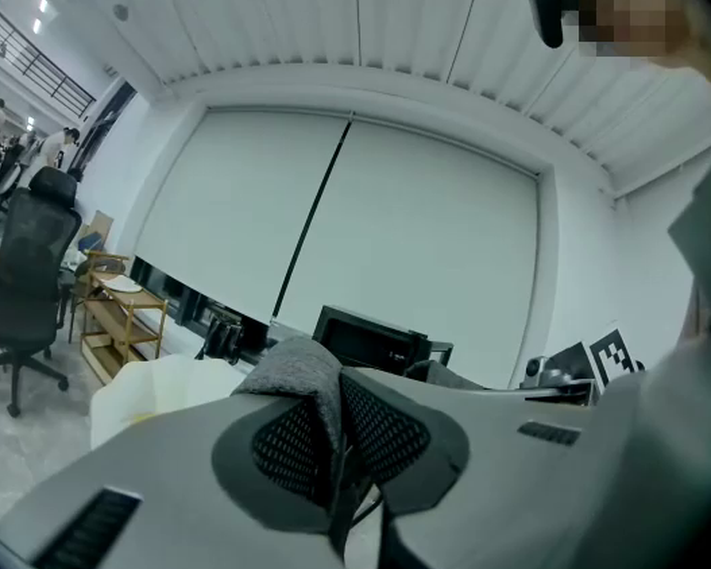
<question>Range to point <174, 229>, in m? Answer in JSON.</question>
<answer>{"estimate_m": 1.37}</answer>
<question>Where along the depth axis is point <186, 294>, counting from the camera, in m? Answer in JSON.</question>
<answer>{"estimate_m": 1.35}</answer>
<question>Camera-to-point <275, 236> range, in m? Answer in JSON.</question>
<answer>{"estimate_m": 1.33}</answer>
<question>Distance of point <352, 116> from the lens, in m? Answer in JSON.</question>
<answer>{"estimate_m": 1.38}</answer>
